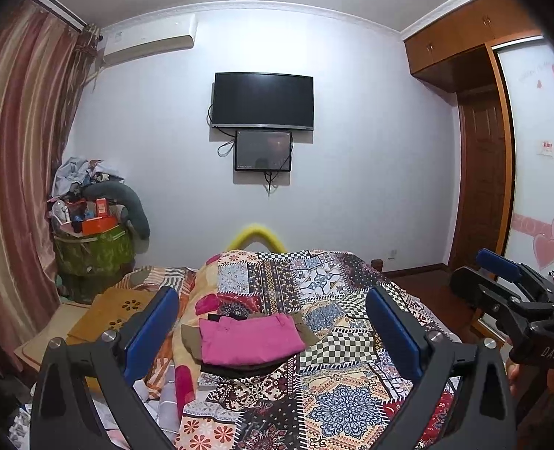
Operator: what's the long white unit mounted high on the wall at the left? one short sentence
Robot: It's a wall-mounted air conditioner.
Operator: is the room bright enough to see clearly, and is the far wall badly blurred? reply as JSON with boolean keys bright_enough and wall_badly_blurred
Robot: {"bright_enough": true, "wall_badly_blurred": false}
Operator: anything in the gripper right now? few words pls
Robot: Nothing, it's open and empty
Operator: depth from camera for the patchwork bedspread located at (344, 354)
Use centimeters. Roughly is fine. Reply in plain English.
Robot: From where the picture was taken, the patchwork bedspread located at (344, 354) is about 46 centimetres away.
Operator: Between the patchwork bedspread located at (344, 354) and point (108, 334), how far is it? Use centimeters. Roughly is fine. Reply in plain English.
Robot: The patchwork bedspread located at (344, 354) lies at a distance from point (108, 334) of about 53 centimetres.
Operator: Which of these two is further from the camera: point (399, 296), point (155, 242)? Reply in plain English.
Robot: Out of point (399, 296) and point (155, 242), the one further from the camera is point (155, 242).
